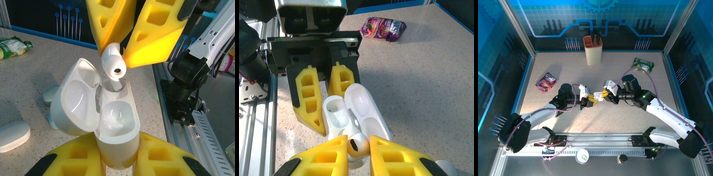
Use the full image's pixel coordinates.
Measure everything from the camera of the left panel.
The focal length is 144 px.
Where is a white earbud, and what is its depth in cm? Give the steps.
Location: (113, 64)
Endpoints: (107, 45), (120, 88)
Apparent size = sqrt((120 - 107)^2 + (88 - 45)^2) = 45 px
True size ≈ 2.6 cm
Depth = focal length * true size / apparent size = 144 * 2.6 / 45 = 8.3 cm
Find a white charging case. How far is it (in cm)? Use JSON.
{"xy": [118, 126], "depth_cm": 6.6}
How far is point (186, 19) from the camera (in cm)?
7.5
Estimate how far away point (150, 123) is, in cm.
35.7
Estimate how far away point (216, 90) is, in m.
0.577
